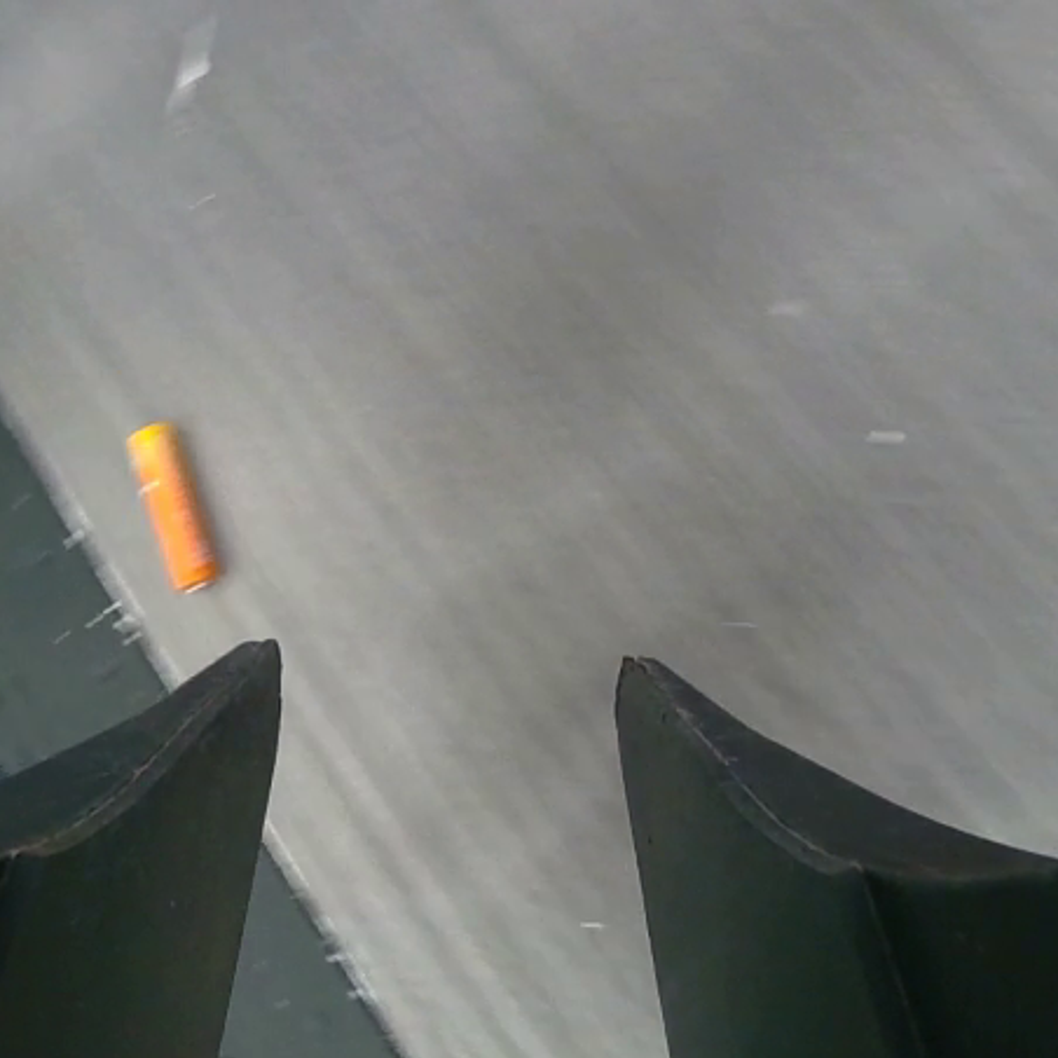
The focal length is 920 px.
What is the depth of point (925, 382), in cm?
18.9
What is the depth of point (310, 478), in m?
0.229
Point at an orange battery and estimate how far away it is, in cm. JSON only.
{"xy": [181, 525], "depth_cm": 23.1}
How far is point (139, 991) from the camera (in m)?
0.087
